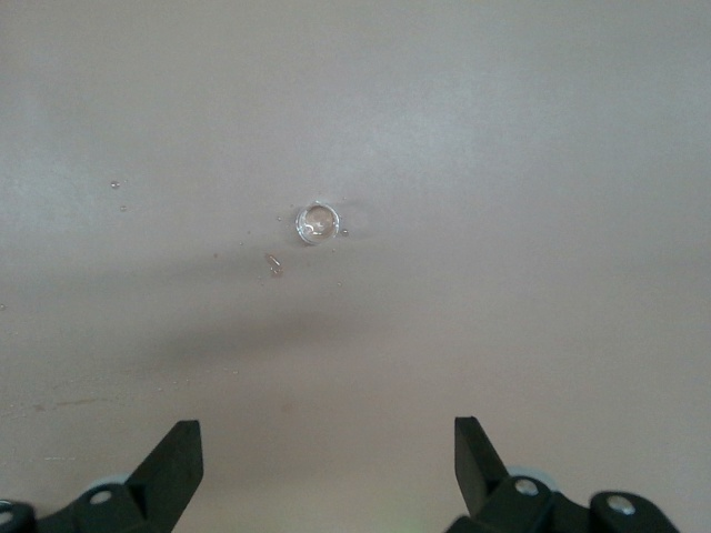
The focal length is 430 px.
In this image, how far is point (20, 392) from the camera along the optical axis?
59.2 centimetres

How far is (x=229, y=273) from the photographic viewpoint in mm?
572

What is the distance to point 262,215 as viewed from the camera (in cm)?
56.0

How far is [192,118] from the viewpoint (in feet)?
1.752

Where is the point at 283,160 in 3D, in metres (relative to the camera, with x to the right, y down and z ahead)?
(-0.095, -0.138, 0.548)

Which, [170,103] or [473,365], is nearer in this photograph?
[170,103]

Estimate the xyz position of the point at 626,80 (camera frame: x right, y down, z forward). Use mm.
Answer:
(341, -240, 543)

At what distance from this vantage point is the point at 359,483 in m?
0.639

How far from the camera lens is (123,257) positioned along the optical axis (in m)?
0.563

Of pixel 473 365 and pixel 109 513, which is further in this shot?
pixel 473 365

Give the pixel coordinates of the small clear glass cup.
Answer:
(317,222)

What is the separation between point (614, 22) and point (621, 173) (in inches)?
7.33

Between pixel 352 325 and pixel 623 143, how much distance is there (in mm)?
431

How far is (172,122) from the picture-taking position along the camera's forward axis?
53.4 centimetres

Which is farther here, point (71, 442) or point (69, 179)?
point (71, 442)

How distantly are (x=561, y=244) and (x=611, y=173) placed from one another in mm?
112

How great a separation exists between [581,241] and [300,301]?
1.278ft

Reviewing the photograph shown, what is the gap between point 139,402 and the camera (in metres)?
0.601
